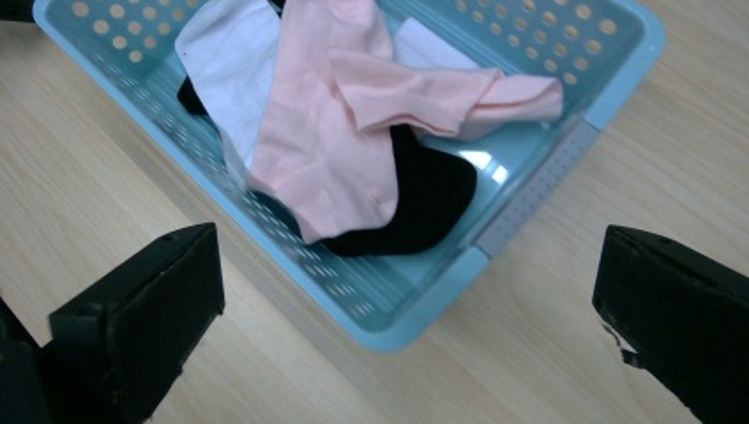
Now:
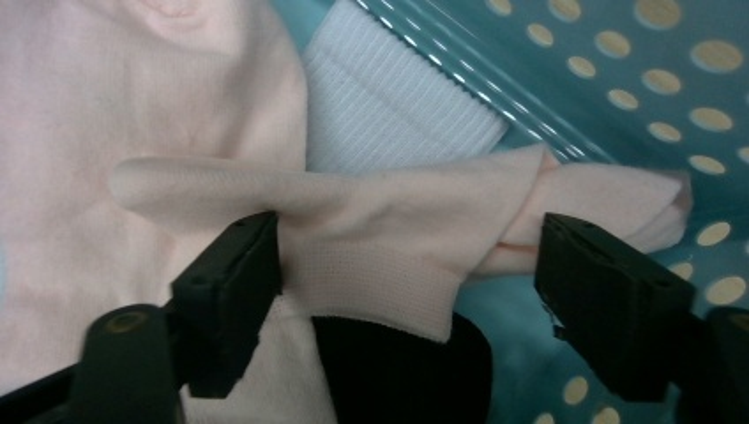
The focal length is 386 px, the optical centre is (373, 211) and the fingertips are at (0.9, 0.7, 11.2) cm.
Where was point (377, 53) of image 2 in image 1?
[423, 39]
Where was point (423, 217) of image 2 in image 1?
[446, 88]
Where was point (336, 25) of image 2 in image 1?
[406, 28]
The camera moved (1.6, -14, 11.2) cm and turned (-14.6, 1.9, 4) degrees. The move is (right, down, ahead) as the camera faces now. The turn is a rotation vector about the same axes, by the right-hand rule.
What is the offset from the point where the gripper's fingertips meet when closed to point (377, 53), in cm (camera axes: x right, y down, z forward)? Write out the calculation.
Same point in image 1: (423, 39)
Lens distortion: small
Without the rotation = (423, 39) rotated by (14.6, -1.9, -4) degrees = (399, -100)
Shift in y = -100 - 53 = -153 px
Pixels from centre = -100 - 211 = -311 px
Depth = (focal length × move down - pixels from centre × move ahead) / shift = (386 × (-14) - (-311) × 11.2) / (-153) = (-5404 - (-3483.2)) / (-153) = -1920.8 / (-153) = 12.6 cm
Right of the camera = (x - centre x) × depth / focal length = (377 - 373) × 12.6 / 386 = 0.1 cm
Down from the camera = (y - centre y) × depth / focal length = (53 - 211) × 12.6 / 386 = -5.2 cm
Offset = (right, down, depth) - fingertips = (0.1, -5.2, 12.6) - (0.9, 0.7, 11.2) = (-0.8, -5.9, 1.4) cm
Would closing now pinch that exact spot? no
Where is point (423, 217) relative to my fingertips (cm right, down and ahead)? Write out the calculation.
Same point in image 1: (446, 88)
Lens distortion: small
Without the rotation = (446, 88) rotated by (14.6, -1.9, -4) degrees = (428, -37)
Shift in y = -37 - 217 = -254 px
Pixels from centre = -37 - 211 = -248 px
Depth = (focal length × move down - pixels from centre × move ahead) / shift = (386 × (-14) - (-248) × 11.2) / (-254) = (-5404 - (-2777.6)) / (-254) = -2626.4 / (-254) = 10.3 cm
Right of the camera = (x - centre x) × depth / focal length = (423 - 373) × 10.3 / 386 = 1.3 cm
Down from the camera = (y - centre y) × depth / focal length = (217 - 211) × 10.3 / 386 = 0.2 cm
Offset = (right, down, depth) - fingertips = (1.3, 0.2, 10.3) - (0.9, 0.7, 11.2) = (0.4, -0.5, -0.9) cm
Would closing now pinch that exact spot? yes
